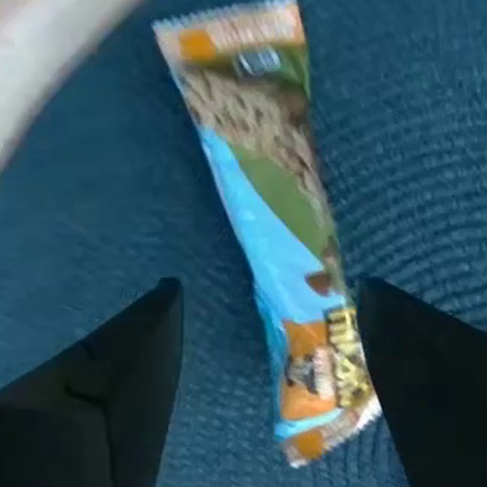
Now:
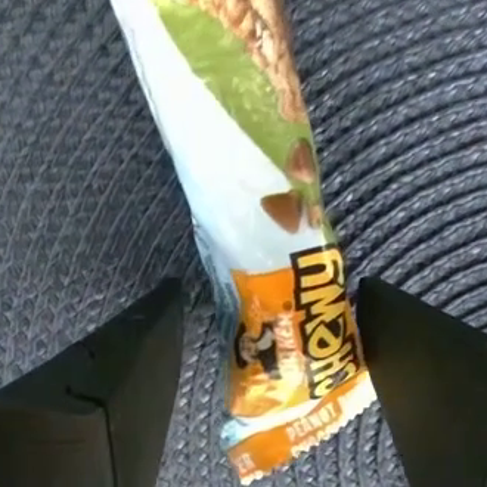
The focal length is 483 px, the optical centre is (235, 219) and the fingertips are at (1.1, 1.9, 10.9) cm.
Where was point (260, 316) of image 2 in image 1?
[302, 350]
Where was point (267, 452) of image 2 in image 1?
[308, 445]
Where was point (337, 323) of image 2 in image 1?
[354, 356]
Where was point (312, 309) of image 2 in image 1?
[337, 346]
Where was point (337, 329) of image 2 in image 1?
[354, 360]
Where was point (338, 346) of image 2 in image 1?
[355, 371]
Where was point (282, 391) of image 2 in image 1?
[318, 402]
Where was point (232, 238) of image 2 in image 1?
[284, 299]
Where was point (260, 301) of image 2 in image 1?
[302, 341]
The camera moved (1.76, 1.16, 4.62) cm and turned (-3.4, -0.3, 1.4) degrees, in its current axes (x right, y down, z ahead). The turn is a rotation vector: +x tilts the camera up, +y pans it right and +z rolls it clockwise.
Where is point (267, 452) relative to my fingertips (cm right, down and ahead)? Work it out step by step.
Match in image 1: (308, 445)
Lens distortion: small
Corrected for the turn = (308, 445) rotated by (3.4, 0.3, -1.4) degrees = (314, 409)
Disparity in x = 314 - 267 = 47 px
Pixels from centre = 314 - 235 = 79 px
Depth = (focal length × move right - pixels from centre × move ahead) / disparity = (483 × 1.76 - 79 × 4.62) / 47 = (850.08 - 364.98) / 47 = 485.1 / 47 = 10.3 cm
Right of the camera = (x - centre x) × depth / focal length = (267 - 235) × 10.3 / 483 = 0.7 cm
Down from the camera = (y - centre y) × depth / focal length = (452 - 219) × 10.3 / 483 = 5.0 cm
Offset = (right, down, depth) - fingertips = (0.7, 5.0, 10.3) - (1.1, 1.9, 10.9) = (-0.4, 3.1, -0.6) cm
Would the fingertips close on that exact spot? no
